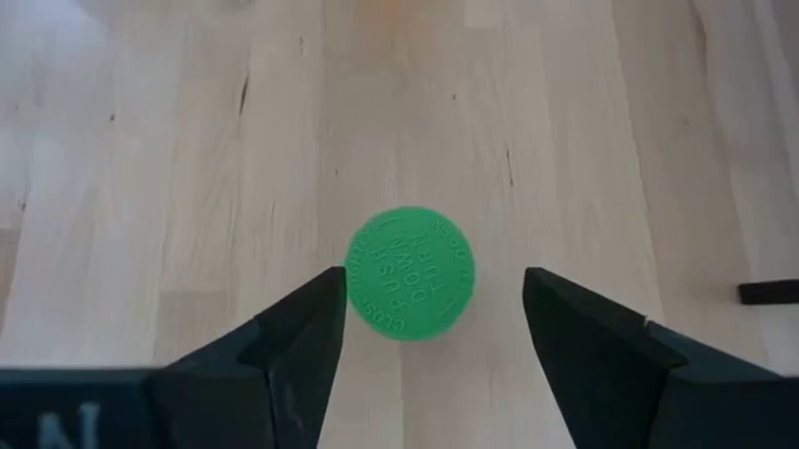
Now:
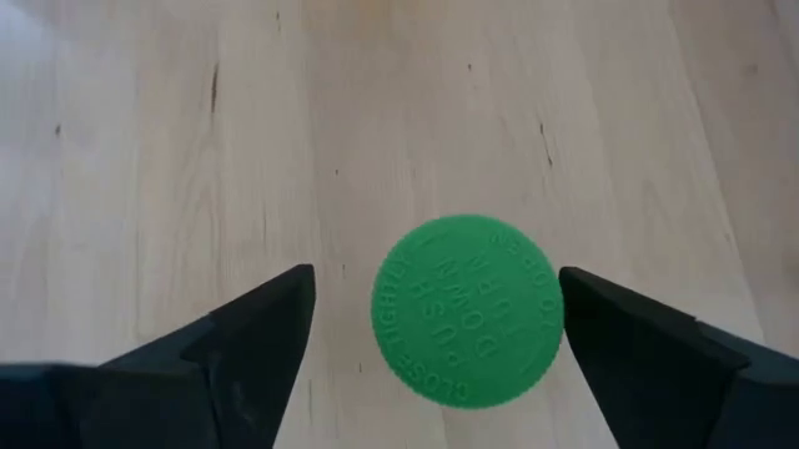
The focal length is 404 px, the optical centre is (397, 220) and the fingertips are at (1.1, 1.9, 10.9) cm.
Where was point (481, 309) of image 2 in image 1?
[418, 271]
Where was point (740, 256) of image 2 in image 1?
[657, 271]
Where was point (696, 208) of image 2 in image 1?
[625, 231]
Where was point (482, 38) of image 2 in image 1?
[468, 73]
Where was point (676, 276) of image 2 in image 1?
[604, 281]
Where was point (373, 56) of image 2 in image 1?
[376, 80]
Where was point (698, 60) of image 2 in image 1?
[641, 112]
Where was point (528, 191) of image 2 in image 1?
[491, 204]
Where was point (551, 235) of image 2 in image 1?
[505, 240]
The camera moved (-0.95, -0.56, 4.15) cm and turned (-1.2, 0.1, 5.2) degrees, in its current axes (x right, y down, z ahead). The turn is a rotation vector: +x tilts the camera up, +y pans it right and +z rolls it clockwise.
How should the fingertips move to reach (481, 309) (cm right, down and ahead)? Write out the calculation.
Same point in image 1: (418, 271)
Lens distortion: small
With the camera's turn undone = (418, 271) rotated by (1.2, -0.1, -5.2) degrees = (421, 260)
Shift in x = 421 - 481 = -60 px
Pixels from centre = 421 - 397 = 24 px
Depth = (focal length * move right - pixels from centre * move ahead) / shift = (404 * (-0.95) - 24 * 4.15) / (-60) = (-383.8 - 99.6) / (-60) = -483.4 / (-60) = 8.1 cm
Right of the camera = (x - centre x) * depth / focal length = (481 - 397) * 8.1 / 404 = 1.7 cm
Down from the camera = (y - centre y) * depth / focal length = (309 - 220) * 8.1 / 404 = 1.8 cm
From the fingertips = (right, down, depth) - fingertips = (1.7, 1.8, 8.1) - (1.1, 1.9, 10.9) = (0.6, -0.1, -2.8) cm
Between the fingers? maybe
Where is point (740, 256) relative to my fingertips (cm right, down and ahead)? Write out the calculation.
Same point in image 1: (657, 271)
Lens distortion: small
With the camera's turn undone = (657, 271) rotated by (1.2, -0.1, -5.2) degrees = (659, 239)
Shift in x = 659 - 740 = -81 px
Pixels from centre = 659 - 397 = 262 px
Depth = (focal length * move right - pixels from centre * move ahead) / shift = (404 * (-0.95) - 262 * 4.15) / (-81) = (-383.8 - 1087.3) / (-81) = -1471.1 / (-81) = 18.2 cm
Right of the camera ≈ 15.8 cm
Down from the camera ≈ 1.6 cm
From the fingertips = (right, down, depth) - fingertips = (15.8, 1.6, 18.2) - (1.1, 1.9, 10.9) = (14.7, -0.3, 7.3) cm
Between the fingers? no
